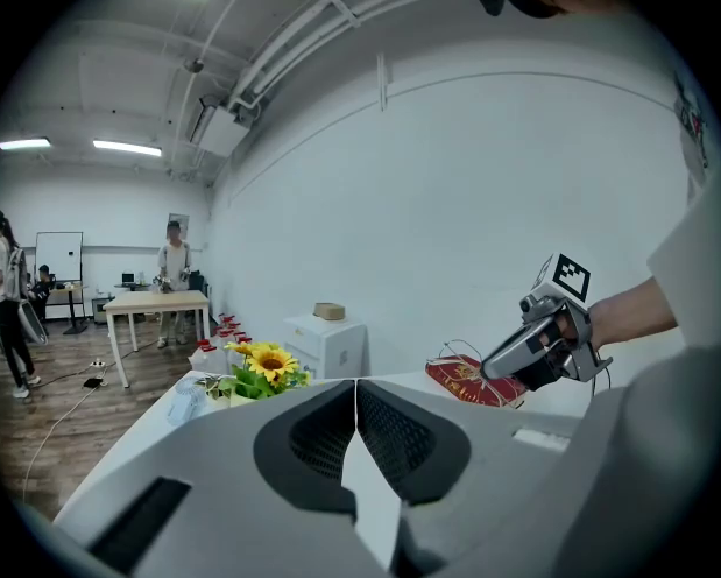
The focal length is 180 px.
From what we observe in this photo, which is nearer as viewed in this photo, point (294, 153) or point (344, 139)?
point (344, 139)

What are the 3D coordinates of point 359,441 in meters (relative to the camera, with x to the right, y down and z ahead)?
(-0.001, 0.293, 0.277)

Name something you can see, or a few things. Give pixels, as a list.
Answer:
- glasses (454,347)

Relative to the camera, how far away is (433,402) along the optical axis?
0.070m

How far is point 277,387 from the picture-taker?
26.9 centimetres

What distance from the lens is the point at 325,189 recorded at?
41.31 inches

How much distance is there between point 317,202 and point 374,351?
3.251 feet

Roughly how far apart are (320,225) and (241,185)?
2003mm

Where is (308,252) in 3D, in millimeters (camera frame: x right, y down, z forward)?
(-350, -247, 1141)

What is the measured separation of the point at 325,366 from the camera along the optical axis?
2.122 ft

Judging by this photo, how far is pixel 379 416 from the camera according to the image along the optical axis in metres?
0.083

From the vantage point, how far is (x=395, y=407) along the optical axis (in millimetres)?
73

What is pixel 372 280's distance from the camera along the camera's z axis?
0.865 m

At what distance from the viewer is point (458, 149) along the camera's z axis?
1.982 feet

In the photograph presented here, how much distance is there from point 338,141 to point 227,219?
7.704ft

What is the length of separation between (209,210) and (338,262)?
458.4 cm

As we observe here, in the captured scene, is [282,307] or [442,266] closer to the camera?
[442,266]

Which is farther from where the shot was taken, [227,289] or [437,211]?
[227,289]
